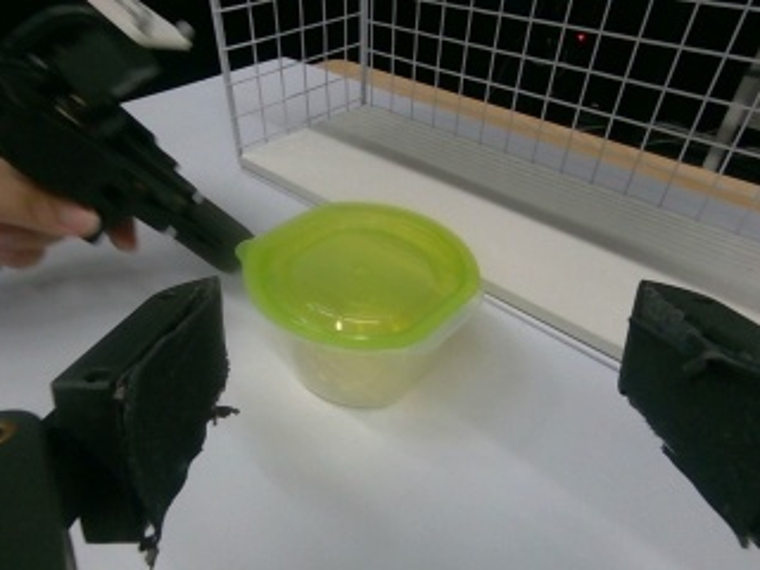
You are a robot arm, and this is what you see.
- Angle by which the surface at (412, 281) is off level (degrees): 1
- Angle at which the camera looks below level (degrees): 41
